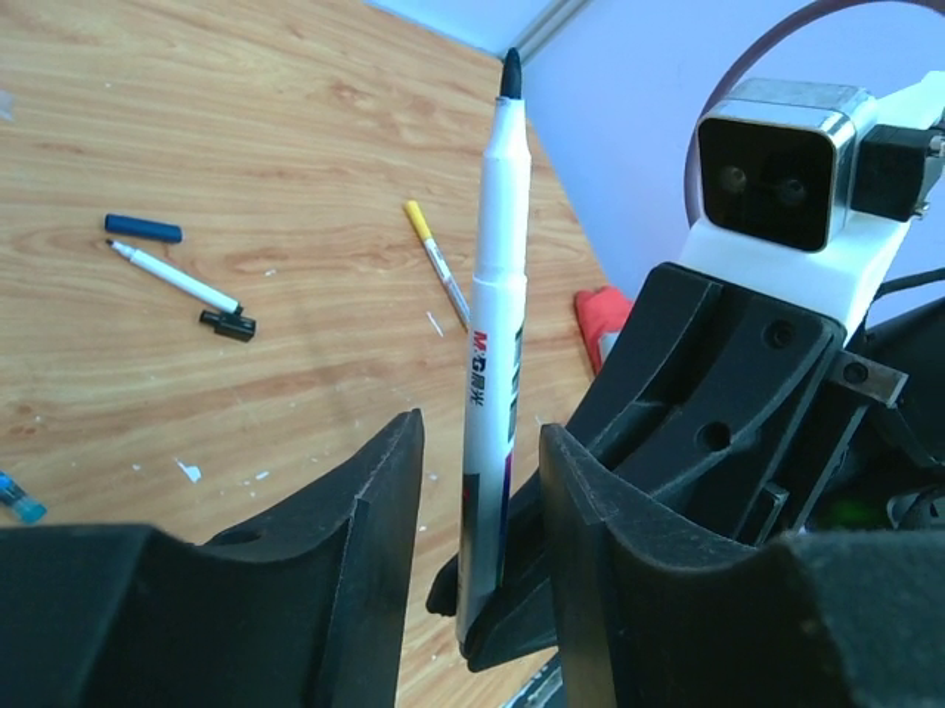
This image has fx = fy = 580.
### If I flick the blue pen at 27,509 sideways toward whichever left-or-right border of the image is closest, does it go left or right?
left

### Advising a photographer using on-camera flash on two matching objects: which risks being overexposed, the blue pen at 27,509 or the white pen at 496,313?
the white pen

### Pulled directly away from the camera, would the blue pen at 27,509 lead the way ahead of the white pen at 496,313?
yes

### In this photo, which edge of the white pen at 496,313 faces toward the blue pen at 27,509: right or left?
left

